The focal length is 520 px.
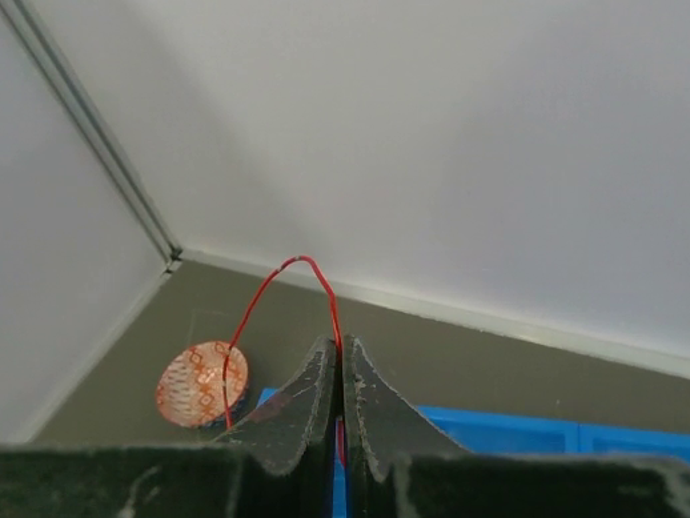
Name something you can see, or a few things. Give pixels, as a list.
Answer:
- red cable (332, 301)

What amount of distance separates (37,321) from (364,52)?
1.962 feet

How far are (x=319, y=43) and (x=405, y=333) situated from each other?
1.222 ft

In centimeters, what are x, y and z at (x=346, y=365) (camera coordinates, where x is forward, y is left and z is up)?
(12.1, 0.0, -2.5)

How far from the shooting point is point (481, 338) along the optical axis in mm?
664

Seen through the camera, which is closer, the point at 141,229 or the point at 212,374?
the point at 212,374

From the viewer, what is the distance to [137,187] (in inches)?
33.23

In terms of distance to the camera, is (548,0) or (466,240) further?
(466,240)

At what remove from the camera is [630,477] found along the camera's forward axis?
0.033 metres

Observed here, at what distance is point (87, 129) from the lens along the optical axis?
0.759m

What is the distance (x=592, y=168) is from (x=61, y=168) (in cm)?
68.8

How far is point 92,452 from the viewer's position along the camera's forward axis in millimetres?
34

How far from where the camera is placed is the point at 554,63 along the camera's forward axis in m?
0.434

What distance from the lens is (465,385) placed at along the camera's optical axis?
0.620 meters

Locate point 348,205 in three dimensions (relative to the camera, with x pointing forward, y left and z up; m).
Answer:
(0.671, -0.004, 0.068)

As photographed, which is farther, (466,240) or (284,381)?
(284,381)

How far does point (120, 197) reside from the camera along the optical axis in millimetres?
844

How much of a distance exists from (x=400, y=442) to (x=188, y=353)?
2.114 feet
